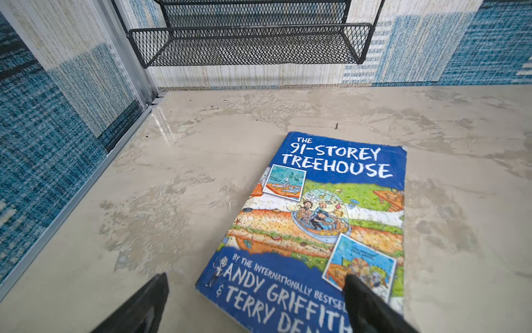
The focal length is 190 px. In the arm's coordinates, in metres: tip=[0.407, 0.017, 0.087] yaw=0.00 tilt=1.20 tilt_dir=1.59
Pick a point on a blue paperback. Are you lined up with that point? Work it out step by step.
Blue paperback: pixel (322, 219)
Spot straight below the gripper: (258, 289)
Gap right in the picture ≈ 0.056 m
Gap up in the picture ≈ 0.047 m
Picture right, in the arm's axes = (cos(yaw), sin(yaw)) = (cos(0.00), sin(0.00)) = (1.000, 0.000)
Picture up, in the arm's axes = (-sin(yaw), cos(yaw)) = (0.000, 1.000)
Move = gap right × picture right + gap up × picture up = 0.056 × (1.000, 0.000) + 0.047 × (0.000, 1.000) = (0.056, 0.047) m
Target = tip + move = (0.407, 0.017) + (0.056, 0.047) = (0.463, 0.064) m
Length of the move = √(0.056² + 0.047²) = 0.073 m
Lined up (within 0.02 m)? 0.073 ≥ 0.02, so no
